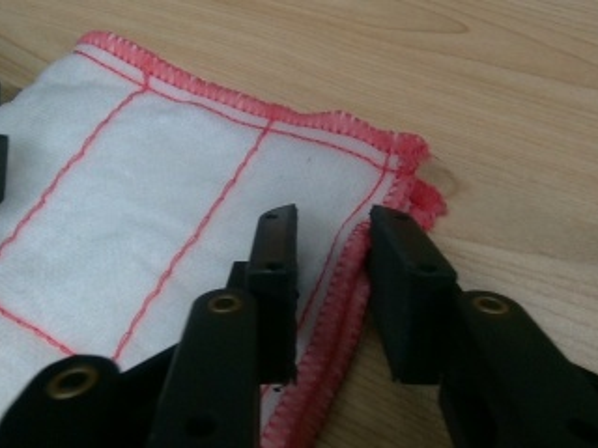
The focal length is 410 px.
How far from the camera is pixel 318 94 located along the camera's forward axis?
0.457 feet

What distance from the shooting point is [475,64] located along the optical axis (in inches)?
5.48

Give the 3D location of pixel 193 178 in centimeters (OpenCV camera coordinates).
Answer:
(-2.7, -1.2, 10.5)

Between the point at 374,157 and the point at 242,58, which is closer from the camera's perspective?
the point at 374,157

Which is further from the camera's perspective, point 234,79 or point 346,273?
point 234,79

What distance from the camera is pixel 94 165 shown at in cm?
11.9

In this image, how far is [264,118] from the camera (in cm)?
11.3

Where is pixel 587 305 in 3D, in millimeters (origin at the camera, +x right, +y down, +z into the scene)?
(74, 21, 105)

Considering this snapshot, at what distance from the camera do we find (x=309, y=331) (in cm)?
9.3

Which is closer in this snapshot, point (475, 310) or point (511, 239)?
point (475, 310)

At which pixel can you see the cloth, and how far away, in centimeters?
(131, 187), 11.7 centimeters

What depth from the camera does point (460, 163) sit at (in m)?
0.124

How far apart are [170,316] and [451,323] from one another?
66 mm

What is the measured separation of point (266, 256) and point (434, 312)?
3.2cm

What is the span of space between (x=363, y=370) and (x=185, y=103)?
3.78 inches

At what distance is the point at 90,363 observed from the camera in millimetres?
60

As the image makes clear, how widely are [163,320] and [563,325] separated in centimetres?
10.1

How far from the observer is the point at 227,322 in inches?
2.54
